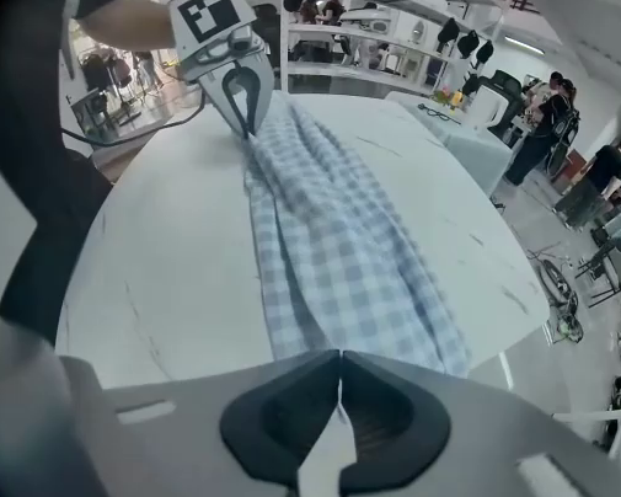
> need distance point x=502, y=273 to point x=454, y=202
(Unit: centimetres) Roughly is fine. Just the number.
13
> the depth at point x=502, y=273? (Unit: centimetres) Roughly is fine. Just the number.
16
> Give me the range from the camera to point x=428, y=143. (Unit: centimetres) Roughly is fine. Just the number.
33
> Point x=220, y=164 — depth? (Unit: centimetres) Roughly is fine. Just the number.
27
